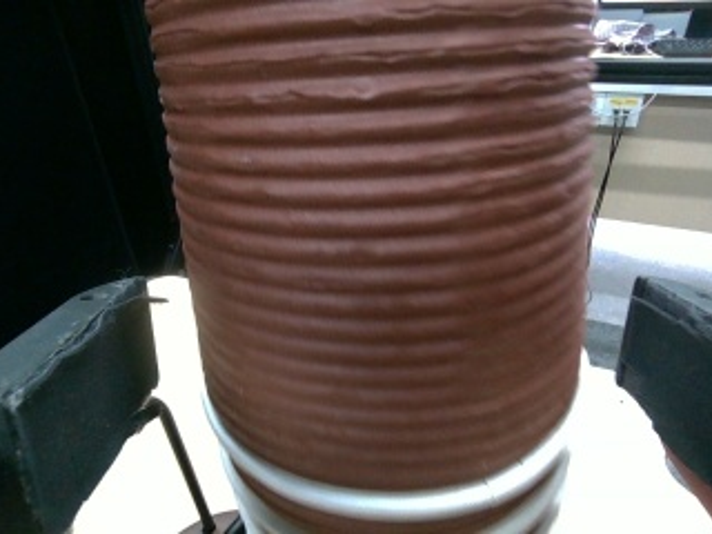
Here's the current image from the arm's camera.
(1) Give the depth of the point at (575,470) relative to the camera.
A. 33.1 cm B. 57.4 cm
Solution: A
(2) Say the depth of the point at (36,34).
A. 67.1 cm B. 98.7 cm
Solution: B
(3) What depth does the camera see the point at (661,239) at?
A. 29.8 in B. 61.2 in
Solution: B
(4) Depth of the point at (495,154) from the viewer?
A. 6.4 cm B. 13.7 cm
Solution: A
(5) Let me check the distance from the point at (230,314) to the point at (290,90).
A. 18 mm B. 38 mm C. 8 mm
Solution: B
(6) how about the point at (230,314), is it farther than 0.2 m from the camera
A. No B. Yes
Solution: A
